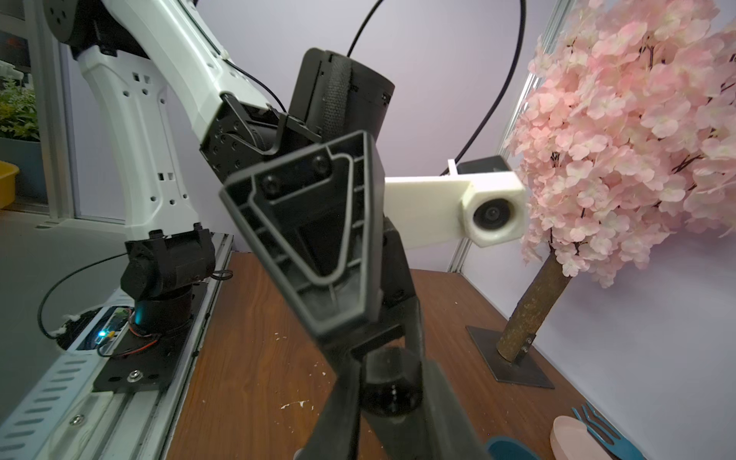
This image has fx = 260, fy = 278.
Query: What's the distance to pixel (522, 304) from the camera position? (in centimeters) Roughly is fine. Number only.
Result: 55
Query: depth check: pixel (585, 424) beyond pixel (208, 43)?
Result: Yes.
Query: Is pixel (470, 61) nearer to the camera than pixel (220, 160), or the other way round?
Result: pixel (220, 160)
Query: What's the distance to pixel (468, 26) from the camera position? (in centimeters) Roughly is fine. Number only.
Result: 68
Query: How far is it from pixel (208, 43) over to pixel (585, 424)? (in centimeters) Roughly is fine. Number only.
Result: 76
